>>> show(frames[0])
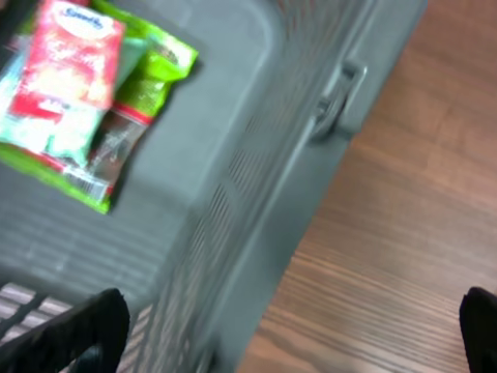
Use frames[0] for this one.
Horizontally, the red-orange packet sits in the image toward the left.
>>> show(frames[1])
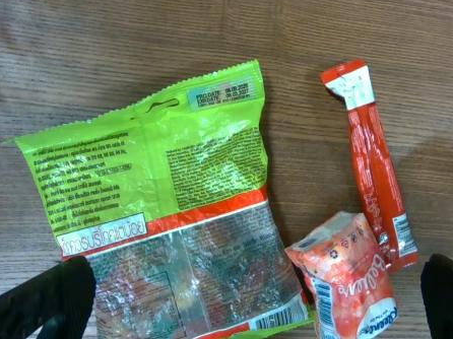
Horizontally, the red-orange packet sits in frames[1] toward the right.
